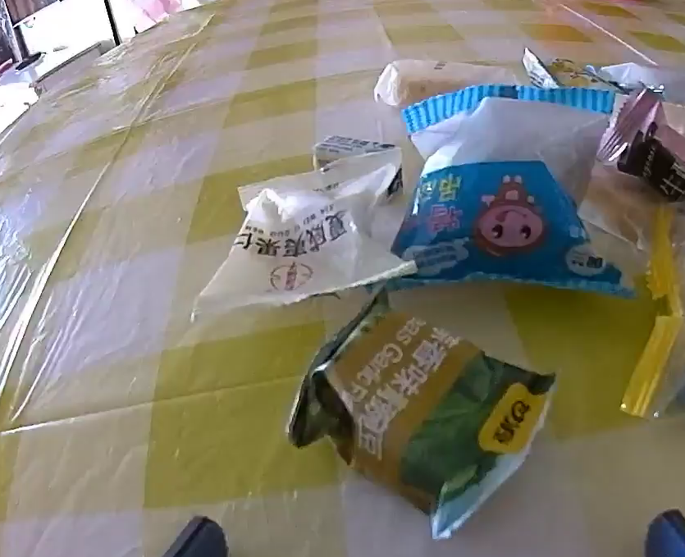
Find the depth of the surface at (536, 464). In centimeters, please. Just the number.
11.1
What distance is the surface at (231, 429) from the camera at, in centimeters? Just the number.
13.4
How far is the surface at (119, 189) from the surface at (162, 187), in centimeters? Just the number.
3.3
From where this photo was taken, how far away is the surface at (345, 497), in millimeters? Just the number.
114
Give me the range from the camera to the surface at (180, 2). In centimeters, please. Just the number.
96.8
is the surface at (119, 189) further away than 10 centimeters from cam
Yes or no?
Yes.
